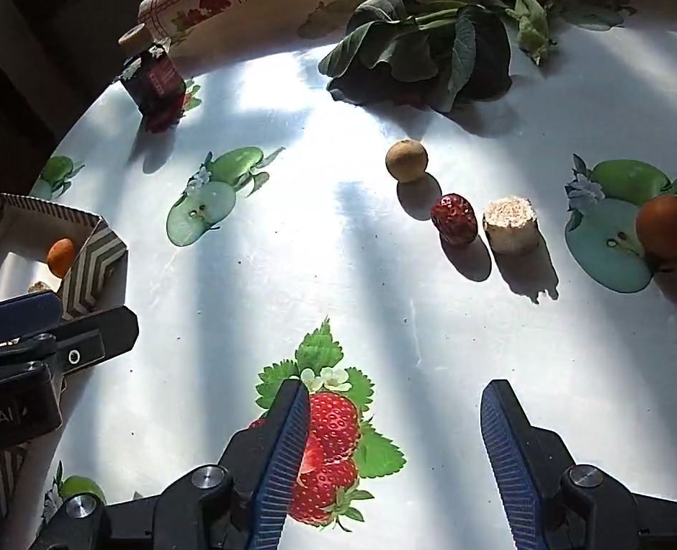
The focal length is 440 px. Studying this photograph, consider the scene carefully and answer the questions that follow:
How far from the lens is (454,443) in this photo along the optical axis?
16.9 centimetres

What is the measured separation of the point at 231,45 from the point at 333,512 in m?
0.48

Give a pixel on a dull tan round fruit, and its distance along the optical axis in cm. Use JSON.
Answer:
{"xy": [407, 160], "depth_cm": 23.5}

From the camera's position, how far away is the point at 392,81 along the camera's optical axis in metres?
0.30

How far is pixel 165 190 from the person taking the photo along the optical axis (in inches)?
13.11

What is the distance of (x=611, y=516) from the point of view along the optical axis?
57 mm

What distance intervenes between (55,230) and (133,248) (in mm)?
114

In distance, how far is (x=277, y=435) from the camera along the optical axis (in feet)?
0.31

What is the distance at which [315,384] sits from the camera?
0.20 m

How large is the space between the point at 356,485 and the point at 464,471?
4.6 cm

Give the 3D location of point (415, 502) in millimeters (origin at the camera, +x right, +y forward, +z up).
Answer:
(29, 161, -93)

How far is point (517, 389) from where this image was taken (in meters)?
0.17

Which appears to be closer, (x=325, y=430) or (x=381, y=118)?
(x=325, y=430)

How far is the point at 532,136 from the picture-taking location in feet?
0.79

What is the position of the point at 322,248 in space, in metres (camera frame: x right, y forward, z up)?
(-0.009, 0.245, 0.014)

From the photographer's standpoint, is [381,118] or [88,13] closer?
[381,118]

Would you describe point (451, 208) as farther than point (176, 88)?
No

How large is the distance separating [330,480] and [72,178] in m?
0.42
